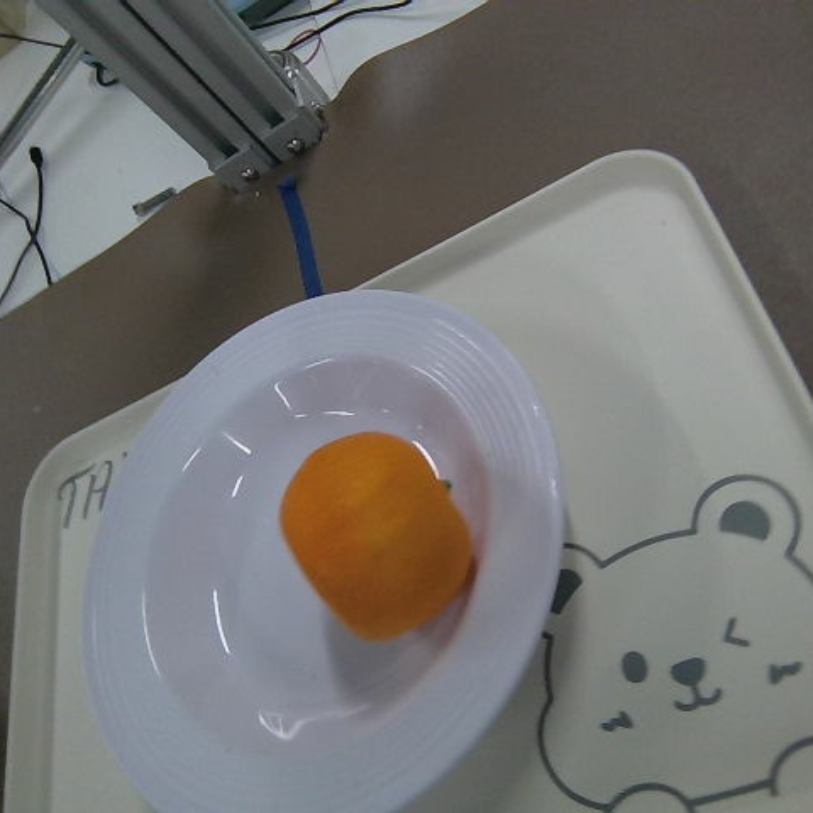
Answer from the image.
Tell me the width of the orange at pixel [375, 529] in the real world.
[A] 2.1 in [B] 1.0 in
[A] 2.1 in

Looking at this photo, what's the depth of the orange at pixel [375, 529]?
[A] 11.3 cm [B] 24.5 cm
[B] 24.5 cm

